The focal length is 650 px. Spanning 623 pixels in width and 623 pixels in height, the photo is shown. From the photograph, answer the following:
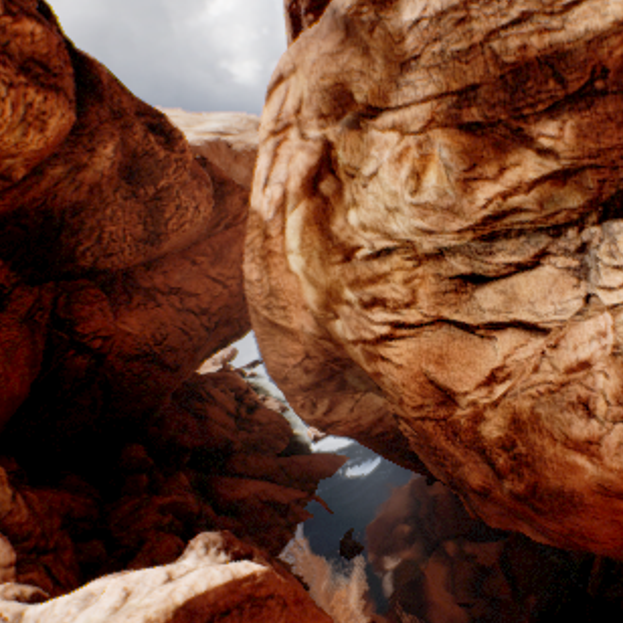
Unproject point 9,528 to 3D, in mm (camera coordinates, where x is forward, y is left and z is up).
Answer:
(27215, 11385, -8579)

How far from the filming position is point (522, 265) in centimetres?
1617

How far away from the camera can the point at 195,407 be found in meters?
49.6

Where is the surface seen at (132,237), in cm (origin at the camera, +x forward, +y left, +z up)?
(3526, 854, 349)

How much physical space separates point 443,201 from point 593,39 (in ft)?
17.7

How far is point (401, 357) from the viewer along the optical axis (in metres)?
18.1

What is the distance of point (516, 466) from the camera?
52.7 ft

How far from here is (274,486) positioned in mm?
47077

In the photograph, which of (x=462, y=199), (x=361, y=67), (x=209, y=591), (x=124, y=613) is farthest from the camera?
(x=361, y=67)

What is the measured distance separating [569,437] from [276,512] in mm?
32846

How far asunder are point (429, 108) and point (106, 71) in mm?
21446

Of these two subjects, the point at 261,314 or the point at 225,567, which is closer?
the point at 225,567

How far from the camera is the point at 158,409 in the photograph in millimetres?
42154

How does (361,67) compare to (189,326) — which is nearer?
(361,67)

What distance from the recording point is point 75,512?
1423 inches

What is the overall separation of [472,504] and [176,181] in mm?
22473

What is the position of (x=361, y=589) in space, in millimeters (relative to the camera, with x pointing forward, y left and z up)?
(35993, -2887, -15994)

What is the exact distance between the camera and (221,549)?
45.1 ft

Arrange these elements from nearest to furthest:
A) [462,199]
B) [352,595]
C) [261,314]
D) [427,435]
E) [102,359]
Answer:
[462,199] < [427,435] < [261,314] < [352,595] < [102,359]

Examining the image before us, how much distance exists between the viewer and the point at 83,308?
37.9m

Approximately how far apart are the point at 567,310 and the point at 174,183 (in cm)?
2443

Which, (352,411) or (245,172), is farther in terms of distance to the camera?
(245,172)

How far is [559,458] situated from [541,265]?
16.1 feet
